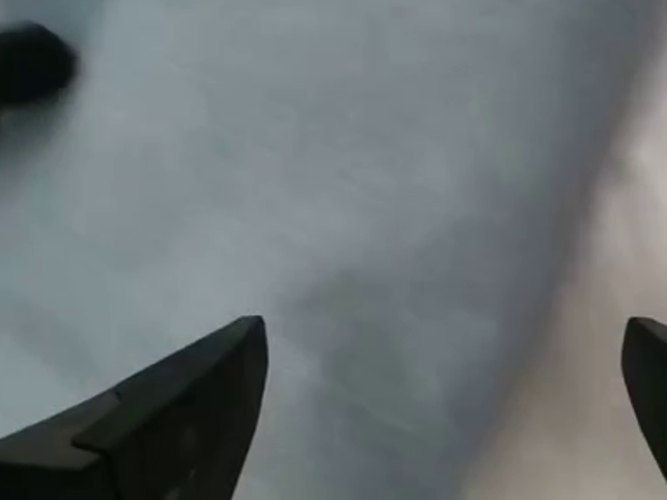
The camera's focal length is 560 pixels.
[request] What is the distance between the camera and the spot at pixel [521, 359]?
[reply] Approx. 6.5 in
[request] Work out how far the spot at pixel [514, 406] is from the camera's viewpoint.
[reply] Approx. 6.5 in
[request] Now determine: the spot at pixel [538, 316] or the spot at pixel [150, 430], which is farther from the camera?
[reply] The spot at pixel [538, 316]
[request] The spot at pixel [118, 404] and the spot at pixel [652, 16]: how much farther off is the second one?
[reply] Approx. 3.3 in
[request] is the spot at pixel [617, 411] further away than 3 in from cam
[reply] Yes
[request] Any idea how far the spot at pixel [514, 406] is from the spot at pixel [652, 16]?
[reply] Approx. 4.9 in
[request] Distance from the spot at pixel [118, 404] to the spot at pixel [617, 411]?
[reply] Approx. 5.3 in
